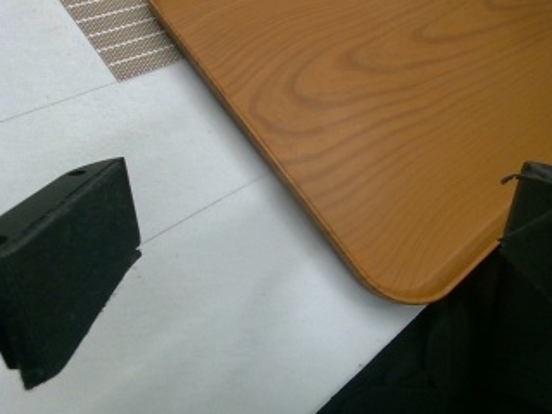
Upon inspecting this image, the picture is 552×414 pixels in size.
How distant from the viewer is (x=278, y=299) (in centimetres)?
17.9

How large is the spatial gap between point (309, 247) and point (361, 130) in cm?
8.4

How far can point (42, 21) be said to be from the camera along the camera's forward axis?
22.3cm

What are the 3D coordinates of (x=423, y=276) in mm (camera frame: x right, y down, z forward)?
(78, 37, 194)

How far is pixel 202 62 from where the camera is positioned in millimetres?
221

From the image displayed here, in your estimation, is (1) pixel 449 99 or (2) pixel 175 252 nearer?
(2) pixel 175 252

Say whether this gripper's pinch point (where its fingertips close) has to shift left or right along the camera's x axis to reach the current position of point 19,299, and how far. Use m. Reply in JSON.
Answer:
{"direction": "left", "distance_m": 0.050}

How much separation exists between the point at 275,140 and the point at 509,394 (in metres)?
0.206

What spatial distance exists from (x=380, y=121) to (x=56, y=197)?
202 millimetres

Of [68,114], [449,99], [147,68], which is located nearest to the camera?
[68,114]

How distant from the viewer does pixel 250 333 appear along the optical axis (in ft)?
0.558

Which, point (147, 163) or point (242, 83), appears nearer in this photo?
point (147, 163)

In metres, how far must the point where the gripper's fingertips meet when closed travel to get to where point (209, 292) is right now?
0.090

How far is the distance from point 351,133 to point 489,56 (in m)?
0.155

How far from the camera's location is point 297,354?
17.0cm

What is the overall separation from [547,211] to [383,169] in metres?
0.149

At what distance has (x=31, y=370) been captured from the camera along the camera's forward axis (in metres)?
0.064

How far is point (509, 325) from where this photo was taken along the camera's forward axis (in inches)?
8.70

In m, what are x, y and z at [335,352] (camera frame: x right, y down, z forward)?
(0.028, 0.068, 0.173)

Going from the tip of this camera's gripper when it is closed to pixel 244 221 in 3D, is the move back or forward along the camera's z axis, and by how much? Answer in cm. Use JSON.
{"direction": "forward", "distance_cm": 8.6}

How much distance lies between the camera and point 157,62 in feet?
0.743

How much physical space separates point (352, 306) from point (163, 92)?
0.158 m

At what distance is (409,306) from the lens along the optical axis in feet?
0.624

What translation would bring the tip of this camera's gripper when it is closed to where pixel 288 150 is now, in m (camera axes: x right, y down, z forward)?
(-0.003, -0.027, 0.105)

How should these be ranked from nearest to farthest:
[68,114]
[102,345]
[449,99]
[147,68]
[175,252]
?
[102,345] → [175,252] → [68,114] → [147,68] → [449,99]

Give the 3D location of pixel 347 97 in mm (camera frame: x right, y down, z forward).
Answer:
(46, -70, 237)

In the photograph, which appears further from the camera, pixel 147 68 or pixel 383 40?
pixel 383 40
